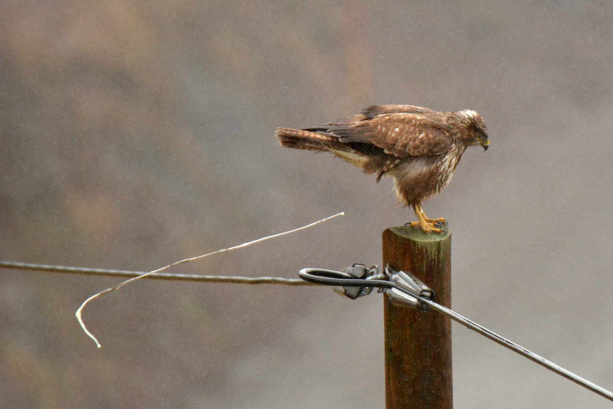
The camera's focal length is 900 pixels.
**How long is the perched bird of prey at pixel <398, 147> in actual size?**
Roughly 1.5 feet.

